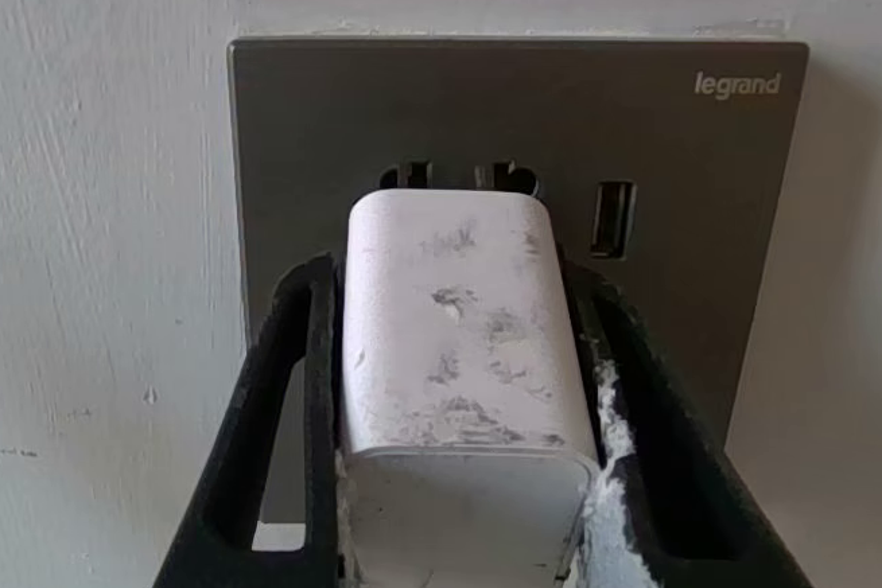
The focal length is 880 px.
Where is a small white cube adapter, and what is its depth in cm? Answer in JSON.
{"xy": [467, 442], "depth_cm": 8.8}
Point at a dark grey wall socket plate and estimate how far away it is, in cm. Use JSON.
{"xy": [641, 125], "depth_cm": 13.2}
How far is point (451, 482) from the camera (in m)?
0.09
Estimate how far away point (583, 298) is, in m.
0.11
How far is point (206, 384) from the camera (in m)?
0.16
